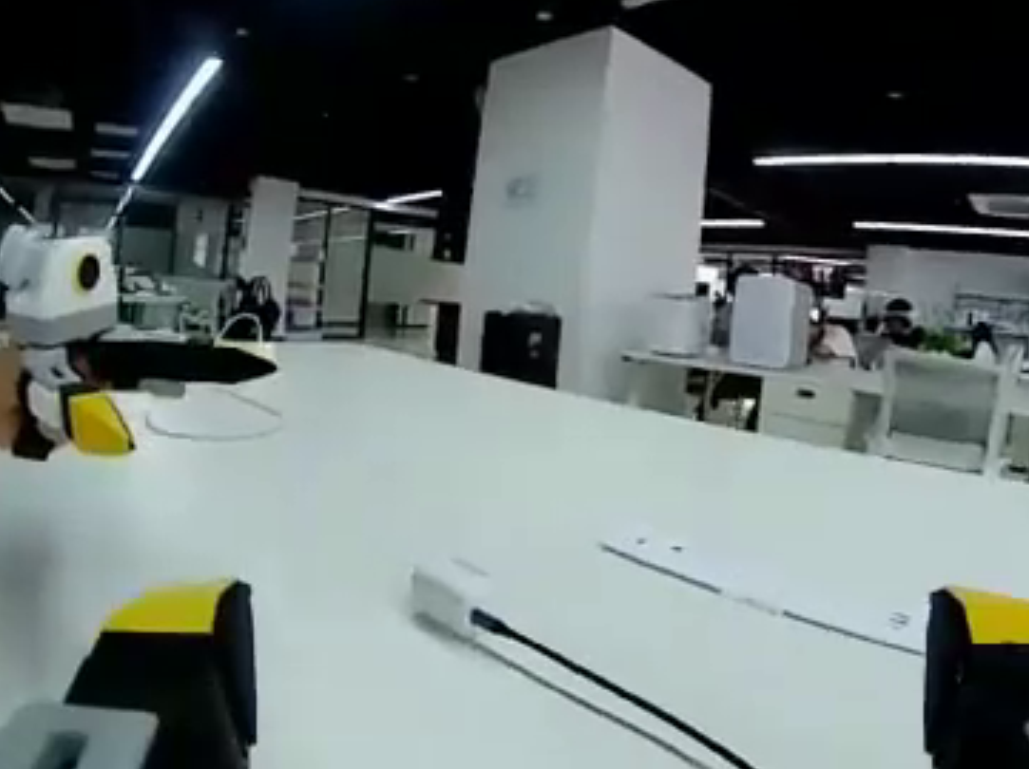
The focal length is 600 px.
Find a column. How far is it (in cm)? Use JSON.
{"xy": [585, 226], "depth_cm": 312.3}
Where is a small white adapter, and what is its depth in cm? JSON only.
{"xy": [451, 588], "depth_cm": 32.9}
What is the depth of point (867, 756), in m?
0.22
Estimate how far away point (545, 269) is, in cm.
328.5
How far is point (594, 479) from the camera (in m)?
0.70
